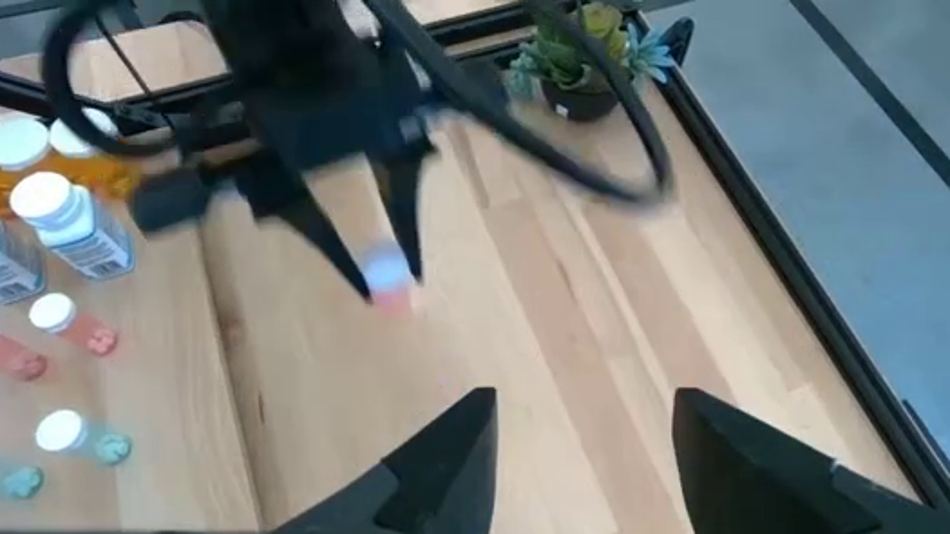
Is the small white bottle seen at [55, 205]'s width bigger than 7.6 centimeters? Return JSON.

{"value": false}

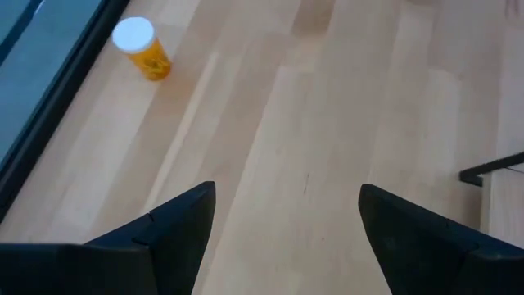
Is the white cap's width bigger than 8 centimeters? Return JSON.

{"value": false}

